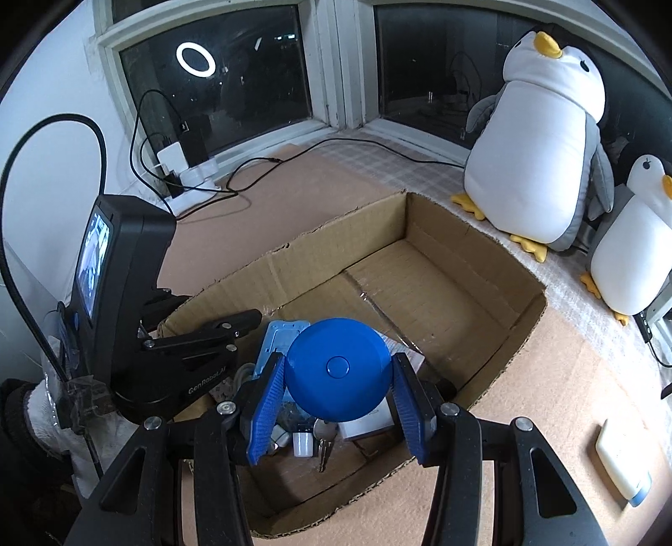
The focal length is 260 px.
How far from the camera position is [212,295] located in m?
0.185

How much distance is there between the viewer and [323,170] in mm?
391

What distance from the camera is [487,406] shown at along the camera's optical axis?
167mm

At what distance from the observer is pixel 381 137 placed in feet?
1.529

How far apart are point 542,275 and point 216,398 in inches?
14.17

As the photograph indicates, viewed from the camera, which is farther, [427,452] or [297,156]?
[297,156]

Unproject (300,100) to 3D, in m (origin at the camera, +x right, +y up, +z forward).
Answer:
(-0.083, 0.433, 0.465)

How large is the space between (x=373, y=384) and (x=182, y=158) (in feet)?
1.459

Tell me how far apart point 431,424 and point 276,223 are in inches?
11.79

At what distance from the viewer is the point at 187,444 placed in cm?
6.1

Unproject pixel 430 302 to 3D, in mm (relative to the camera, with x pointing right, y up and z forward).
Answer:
(84, -9, 223)

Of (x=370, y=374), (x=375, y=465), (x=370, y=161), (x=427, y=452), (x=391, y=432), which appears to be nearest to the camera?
(x=427, y=452)

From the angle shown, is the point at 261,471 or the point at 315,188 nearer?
the point at 261,471

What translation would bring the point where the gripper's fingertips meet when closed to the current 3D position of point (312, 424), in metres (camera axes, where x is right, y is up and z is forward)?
(-0.018, -0.052, 0.028)

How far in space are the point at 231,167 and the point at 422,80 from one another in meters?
0.408

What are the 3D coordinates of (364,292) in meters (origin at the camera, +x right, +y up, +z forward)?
(0.025, -0.001, 0.237)

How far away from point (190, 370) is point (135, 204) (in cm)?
9.3

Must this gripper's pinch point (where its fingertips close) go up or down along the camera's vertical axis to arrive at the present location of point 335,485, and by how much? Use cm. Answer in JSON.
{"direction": "down", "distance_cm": 9.5}

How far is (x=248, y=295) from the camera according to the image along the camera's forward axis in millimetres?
208

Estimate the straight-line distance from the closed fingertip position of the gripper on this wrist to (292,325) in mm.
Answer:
95

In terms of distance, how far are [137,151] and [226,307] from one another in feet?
1.133

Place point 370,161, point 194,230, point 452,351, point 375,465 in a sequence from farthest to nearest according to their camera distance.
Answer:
point 370,161 → point 194,230 → point 452,351 → point 375,465

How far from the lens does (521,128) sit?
186 mm

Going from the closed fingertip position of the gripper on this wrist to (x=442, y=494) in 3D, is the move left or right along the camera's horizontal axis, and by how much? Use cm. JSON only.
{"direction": "right", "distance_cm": 2.4}

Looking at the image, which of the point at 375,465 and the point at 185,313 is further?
the point at 185,313

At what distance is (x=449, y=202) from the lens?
0.323 m

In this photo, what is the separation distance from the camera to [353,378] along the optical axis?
0.353 feet
